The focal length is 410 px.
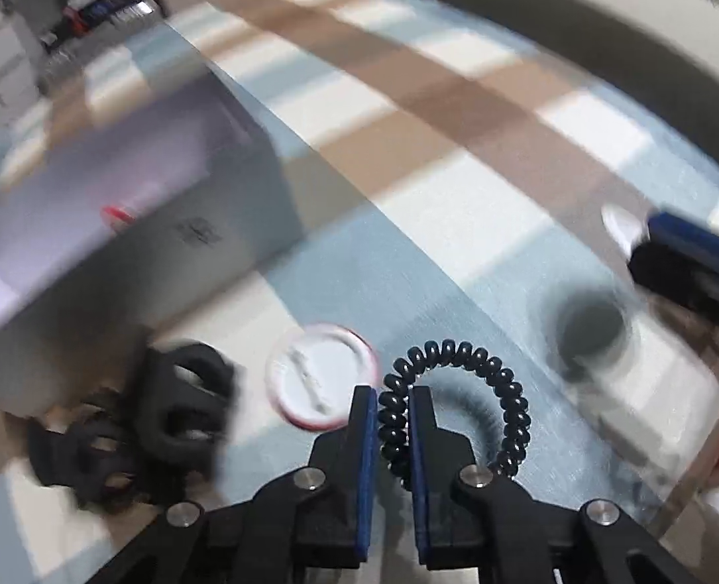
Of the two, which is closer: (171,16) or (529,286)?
(529,286)

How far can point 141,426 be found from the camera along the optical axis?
0.12 meters

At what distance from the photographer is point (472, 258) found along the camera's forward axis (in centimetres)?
17.8

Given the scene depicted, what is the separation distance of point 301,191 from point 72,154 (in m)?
0.13

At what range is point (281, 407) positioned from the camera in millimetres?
153

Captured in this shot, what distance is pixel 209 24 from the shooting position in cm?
38.9

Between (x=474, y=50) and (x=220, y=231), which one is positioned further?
(x=474, y=50)

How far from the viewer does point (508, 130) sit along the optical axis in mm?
222

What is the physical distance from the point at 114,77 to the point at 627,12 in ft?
1.73

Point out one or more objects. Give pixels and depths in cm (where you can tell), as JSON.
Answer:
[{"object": "checked cloth", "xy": [457, 165], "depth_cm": 21.0}, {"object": "black coil hair tie", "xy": [460, 404]}, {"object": "open grey box", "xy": [126, 244], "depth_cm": 13.4}]

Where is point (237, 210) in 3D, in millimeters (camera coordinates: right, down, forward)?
(-49, -32, 156)

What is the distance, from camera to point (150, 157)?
205mm

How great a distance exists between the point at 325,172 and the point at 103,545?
0.22 metres

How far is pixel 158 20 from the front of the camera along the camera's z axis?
1003mm

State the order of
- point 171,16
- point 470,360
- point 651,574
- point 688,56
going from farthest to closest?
point 171,16
point 688,56
point 470,360
point 651,574

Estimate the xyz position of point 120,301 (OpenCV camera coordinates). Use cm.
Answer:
(-10.0, 0.3, 15.0)

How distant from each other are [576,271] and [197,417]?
0.17 meters

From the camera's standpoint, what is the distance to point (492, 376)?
12.9cm
